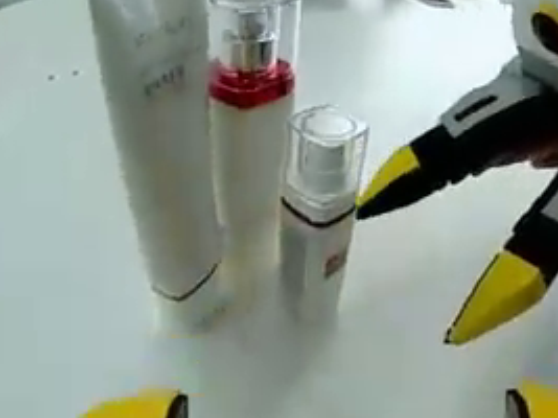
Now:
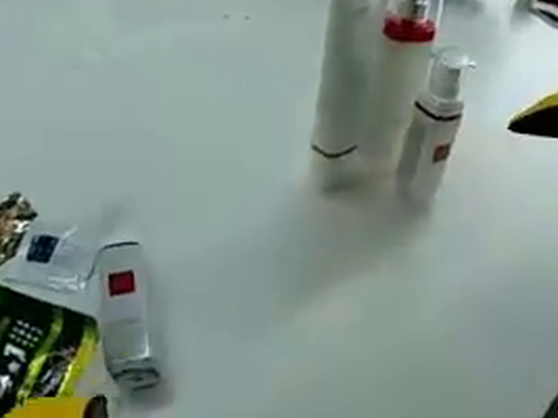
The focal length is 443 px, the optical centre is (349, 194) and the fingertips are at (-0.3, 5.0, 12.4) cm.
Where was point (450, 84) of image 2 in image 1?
[331, 170]
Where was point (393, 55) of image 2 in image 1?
[237, 122]
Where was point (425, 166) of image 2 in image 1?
[315, 282]
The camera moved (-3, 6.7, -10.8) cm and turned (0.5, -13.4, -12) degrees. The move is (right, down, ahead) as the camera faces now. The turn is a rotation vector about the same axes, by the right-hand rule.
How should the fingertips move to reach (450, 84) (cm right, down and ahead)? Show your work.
Match in image 1: (331, 170)
Lens distortion: small
Corrected for the turn = (331, 170) rotated by (-0.5, 13.4, 12) degrees = (440, 181)
Parallax in y = 181 - 84 = 97 px
Pixels from centre = 181 - 194 = -13 px
Depth = (focal length · move down - pixels from centre · move ahead) / parallax = (443 · 6.7 - (-13) · (-10.8)) / 97 = (2968.1 - 140.4) / 97 = 2827.7 / 97 = 29.2 cm
Right of the camera ≈ 6.9 cm
Down from the camera ≈ -7.6 cm
Offset = (right, down, depth) - fingertips = (6.9, -7.6, 29.2) - (-0.3, 5.0, 12.4) = (7.2, -12.6, 16.8) cm
Between the fingers? no
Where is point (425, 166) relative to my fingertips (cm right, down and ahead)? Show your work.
Match in image 1: (315, 282)
Lens distortion: small
Corrected for the turn = (315, 282) rotated by (-0.5, 13.4, 12) degrees = (400, 288)
Parallax in y = 288 - 166 = 122 px
Pixels from centre = 288 - 194 = 94 px
Depth = (focal length · move down - pixels from centre · move ahead) / parallax = (443 · 6.7 - 94 · (-10.8)) / 122 = (2968.1 - (-1015.2)) / 122 = 3983.3 / 122 = 32.6 cm
Right of the camera = (x - centre x) · depth / focal length = (425 - 349) · 32.6 / 443 = 5.6 cm
Down from the camera = (y - centre y) · depth / focal length = (166 - 194) · 32.6 / 443 = -2.1 cm
Offset = (right, down, depth) - fingertips = (5.6, -2.1, 32.6) - (-0.3, 5.0, 12.4) = (5.9, -7.1, 20.2) cm
Between the fingers? no
